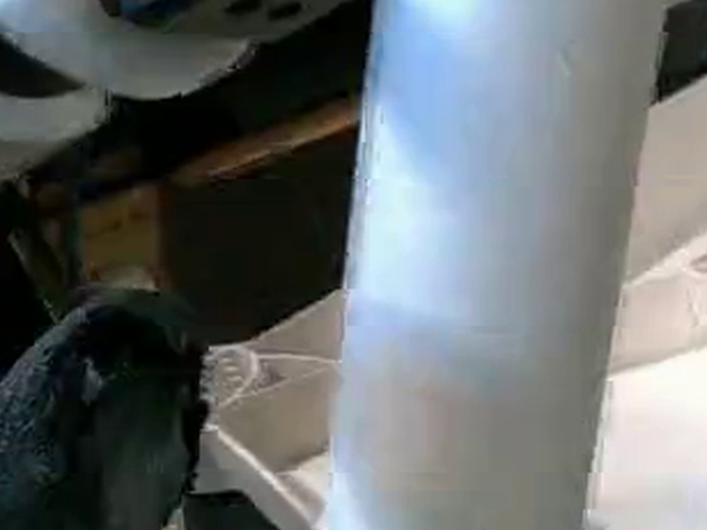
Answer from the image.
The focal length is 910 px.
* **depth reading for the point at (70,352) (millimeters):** 79
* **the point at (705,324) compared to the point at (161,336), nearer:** point at (161,336)
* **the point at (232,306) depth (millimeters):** 540
